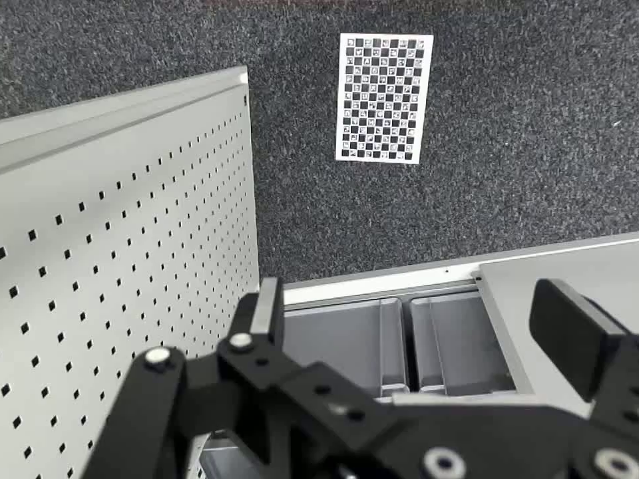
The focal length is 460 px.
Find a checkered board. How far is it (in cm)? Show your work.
Pixel: (383, 58)
Edge pixels: (381, 161), (386, 33)
Size in the image = √((386 − 381)² + (161 − 33)²) = 128 px
Real size ≈ 30.1 cm
Distance from the camera = focal length × real size / size in the image = 460 × 30.1 / 128 = 108.2 cm
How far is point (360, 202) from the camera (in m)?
1.23
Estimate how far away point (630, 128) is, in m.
1.08
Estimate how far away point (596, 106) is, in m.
1.07
